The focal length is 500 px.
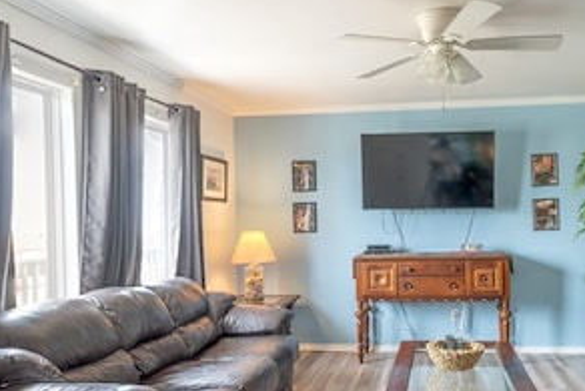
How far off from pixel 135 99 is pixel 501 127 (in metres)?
3.18

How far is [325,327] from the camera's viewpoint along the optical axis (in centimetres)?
505

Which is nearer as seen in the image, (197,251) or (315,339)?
(197,251)

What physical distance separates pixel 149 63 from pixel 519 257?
3.59 metres

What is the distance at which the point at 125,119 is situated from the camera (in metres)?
3.57

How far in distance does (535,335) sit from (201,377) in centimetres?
325

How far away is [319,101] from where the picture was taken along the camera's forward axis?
16.1ft

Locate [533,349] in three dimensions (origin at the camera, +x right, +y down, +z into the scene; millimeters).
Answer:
(2333, 1492, 4377)

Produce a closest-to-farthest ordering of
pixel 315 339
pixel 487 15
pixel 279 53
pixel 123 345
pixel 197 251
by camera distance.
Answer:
pixel 487 15
pixel 123 345
pixel 279 53
pixel 197 251
pixel 315 339

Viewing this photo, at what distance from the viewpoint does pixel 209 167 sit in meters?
4.85

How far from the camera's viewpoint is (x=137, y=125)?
3.68 m

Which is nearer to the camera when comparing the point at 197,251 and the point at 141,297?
the point at 141,297

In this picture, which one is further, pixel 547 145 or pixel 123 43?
pixel 547 145

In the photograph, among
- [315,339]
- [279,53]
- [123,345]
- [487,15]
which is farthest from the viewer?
[315,339]

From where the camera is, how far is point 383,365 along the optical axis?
4.35 metres

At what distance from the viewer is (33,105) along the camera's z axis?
330cm

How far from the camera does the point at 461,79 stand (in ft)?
9.33

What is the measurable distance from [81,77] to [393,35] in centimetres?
191

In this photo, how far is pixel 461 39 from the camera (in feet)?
8.83

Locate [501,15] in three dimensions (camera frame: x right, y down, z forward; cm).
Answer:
(118, -100, 267)

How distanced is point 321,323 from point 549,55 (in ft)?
10.7

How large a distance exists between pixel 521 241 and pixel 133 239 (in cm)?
336

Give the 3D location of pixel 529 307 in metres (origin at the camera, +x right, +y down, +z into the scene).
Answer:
(2.30, 1.08, 4.41)
